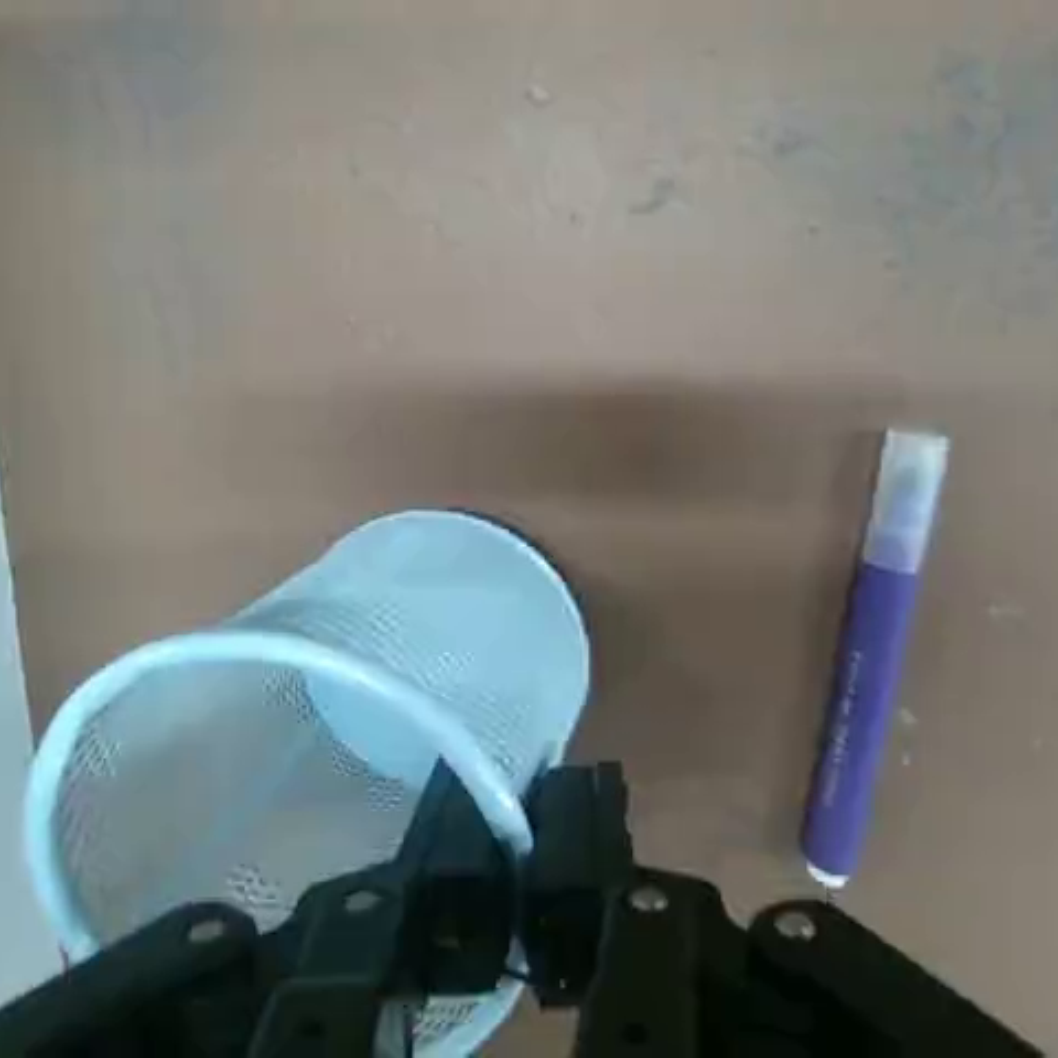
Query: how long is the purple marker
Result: 132 mm.
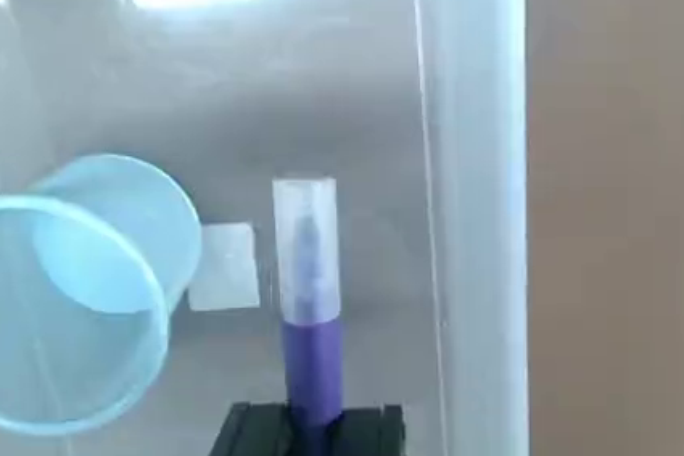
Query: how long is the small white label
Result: 45 mm.
